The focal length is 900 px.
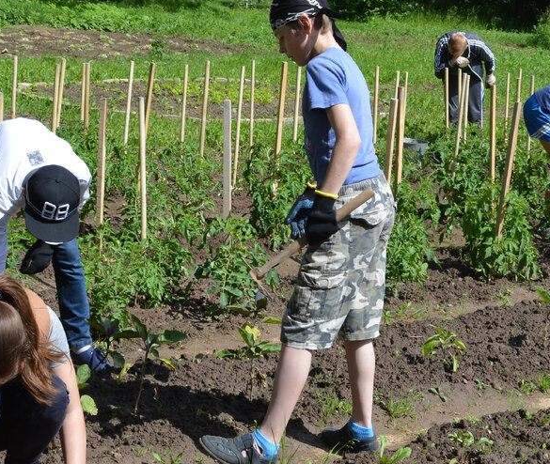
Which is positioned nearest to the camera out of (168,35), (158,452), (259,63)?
(158,452)

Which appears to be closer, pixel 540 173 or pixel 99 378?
pixel 99 378

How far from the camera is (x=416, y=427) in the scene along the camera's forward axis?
3.86m

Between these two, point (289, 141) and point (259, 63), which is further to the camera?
point (259, 63)

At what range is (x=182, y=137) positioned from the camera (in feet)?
18.5

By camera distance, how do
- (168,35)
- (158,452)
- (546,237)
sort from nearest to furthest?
(158,452) < (546,237) < (168,35)

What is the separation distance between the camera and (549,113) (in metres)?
6.06

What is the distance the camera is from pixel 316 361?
14.1 ft

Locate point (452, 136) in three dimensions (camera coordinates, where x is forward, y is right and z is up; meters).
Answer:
(6.79, 1.37, 0.73)

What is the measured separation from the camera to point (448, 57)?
25.6ft

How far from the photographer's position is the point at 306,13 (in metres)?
3.00

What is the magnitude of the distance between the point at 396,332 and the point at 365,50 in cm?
1293

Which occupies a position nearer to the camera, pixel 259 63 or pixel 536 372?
pixel 536 372

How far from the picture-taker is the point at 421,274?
501cm

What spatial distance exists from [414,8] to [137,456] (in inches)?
981

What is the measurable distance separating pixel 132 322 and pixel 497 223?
7.54ft

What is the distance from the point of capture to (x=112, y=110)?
8.90 meters

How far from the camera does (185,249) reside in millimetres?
4813

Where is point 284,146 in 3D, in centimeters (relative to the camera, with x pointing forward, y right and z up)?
(611, 7, 58)

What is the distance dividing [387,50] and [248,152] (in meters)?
11.2

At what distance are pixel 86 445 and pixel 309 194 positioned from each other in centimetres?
124

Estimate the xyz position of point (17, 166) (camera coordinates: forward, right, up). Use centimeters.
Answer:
(333, -93, 24)

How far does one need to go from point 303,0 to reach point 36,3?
1719 cm
